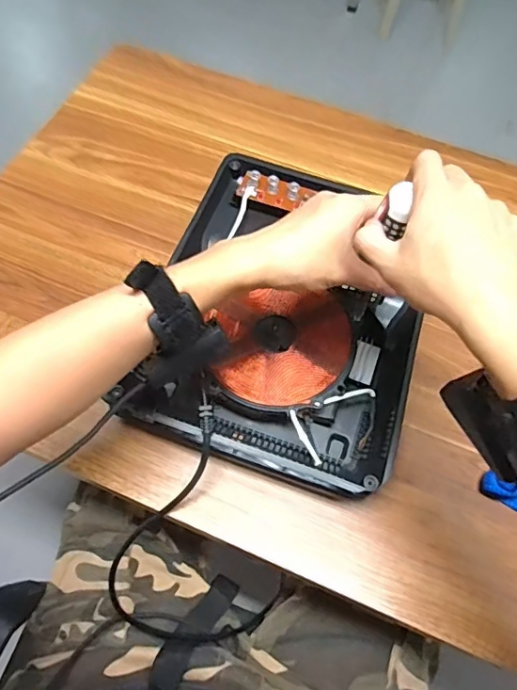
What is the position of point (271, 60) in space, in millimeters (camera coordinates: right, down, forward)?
(60, -1333, 2409)

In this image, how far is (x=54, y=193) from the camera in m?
0.664

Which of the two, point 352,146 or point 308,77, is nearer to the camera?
point 352,146

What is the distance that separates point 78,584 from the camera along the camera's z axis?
24.15 inches

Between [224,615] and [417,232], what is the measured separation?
52.8cm

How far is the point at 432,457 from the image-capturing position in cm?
53.0

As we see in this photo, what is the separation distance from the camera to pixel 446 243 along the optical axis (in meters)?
0.321

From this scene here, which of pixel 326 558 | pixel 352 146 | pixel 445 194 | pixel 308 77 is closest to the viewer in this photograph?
pixel 445 194

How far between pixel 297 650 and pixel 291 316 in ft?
1.270

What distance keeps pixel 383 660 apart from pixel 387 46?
2.191 m

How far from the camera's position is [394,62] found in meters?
2.084

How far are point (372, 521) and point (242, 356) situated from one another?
0.199 meters

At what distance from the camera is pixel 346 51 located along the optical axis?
2.206m

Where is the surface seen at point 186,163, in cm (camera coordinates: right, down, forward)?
(-9.6, -24.1, 68.8)

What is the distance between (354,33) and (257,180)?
77.04 inches

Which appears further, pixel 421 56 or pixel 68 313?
pixel 421 56

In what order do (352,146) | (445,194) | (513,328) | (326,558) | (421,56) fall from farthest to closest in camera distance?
(421,56) → (352,146) → (326,558) → (445,194) → (513,328)

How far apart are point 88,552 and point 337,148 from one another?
2.004ft

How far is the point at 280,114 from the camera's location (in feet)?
2.421

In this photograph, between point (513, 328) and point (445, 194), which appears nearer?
point (513, 328)

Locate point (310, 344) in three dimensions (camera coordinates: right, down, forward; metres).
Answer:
(0.052, -0.001, 0.518)

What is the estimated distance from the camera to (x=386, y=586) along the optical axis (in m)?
0.475

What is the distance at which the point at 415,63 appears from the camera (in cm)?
205.0
